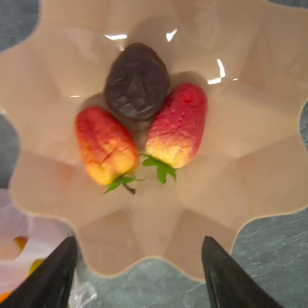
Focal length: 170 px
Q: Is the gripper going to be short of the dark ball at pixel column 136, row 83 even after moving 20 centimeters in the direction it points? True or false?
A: False.
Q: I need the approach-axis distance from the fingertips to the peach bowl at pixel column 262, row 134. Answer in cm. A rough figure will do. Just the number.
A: 7
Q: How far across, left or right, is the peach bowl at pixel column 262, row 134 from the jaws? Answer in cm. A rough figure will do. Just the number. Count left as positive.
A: -11
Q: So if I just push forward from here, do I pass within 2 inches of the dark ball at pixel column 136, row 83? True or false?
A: False.
